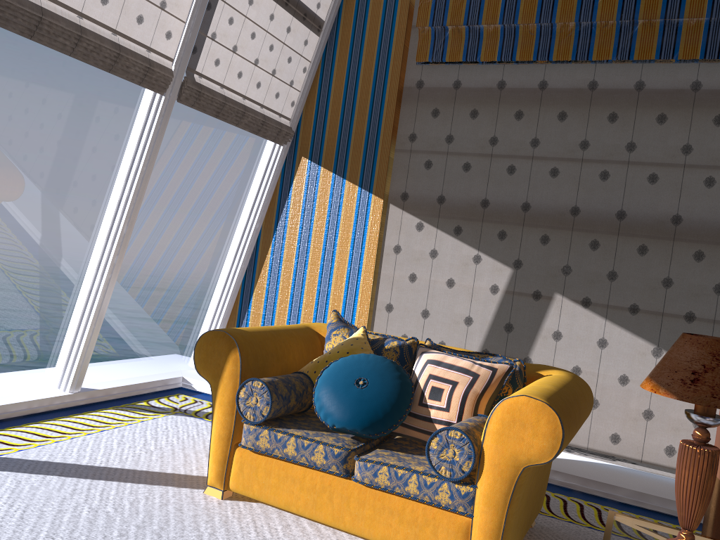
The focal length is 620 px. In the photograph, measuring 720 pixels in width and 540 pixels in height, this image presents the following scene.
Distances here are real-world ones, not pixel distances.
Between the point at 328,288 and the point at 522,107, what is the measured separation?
210 centimetres

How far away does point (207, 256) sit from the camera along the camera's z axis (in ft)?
97.3

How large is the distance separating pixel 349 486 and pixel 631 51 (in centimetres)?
346

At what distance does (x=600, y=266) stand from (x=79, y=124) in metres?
25.5

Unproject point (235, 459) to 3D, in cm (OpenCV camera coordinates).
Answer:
(-67, 89, 303)

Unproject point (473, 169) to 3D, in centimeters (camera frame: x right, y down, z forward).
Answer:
(77, -82, 478)

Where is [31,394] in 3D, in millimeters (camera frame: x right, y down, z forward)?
(-2269, 781, 4145)

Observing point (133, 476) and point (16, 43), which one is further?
point (16, 43)

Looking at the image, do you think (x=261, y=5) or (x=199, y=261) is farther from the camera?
(x=199, y=261)

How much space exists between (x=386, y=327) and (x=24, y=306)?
2418cm

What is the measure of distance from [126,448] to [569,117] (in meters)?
3.67

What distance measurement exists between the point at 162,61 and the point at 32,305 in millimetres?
24480

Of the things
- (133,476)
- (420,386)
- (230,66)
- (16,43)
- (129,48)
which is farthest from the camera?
(16,43)

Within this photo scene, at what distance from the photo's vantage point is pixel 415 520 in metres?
2.61

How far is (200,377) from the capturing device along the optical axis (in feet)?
17.6

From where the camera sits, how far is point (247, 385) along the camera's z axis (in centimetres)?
298

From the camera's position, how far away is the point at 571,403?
2.67m

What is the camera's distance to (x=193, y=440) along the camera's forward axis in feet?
12.8

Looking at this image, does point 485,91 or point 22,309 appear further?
point 22,309

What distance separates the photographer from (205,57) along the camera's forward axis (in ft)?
13.9

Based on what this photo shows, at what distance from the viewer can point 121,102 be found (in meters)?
26.2

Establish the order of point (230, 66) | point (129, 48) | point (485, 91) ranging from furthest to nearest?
point (485, 91)
point (230, 66)
point (129, 48)

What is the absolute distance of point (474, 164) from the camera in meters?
4.78
